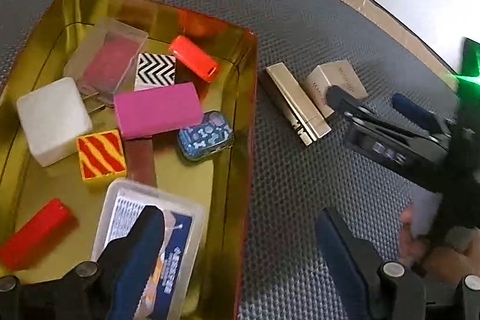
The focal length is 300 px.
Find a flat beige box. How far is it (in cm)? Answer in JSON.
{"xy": [295, 106], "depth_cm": 26.9}
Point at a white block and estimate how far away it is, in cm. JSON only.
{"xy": [52, 118], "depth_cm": 17.4}
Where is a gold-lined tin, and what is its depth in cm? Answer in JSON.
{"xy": [234, 183], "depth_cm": 20.4}
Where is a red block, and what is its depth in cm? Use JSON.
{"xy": [36, 234], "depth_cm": 14.2}
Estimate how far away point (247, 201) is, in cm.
17.9
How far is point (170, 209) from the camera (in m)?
0.160
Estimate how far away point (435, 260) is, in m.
0.162
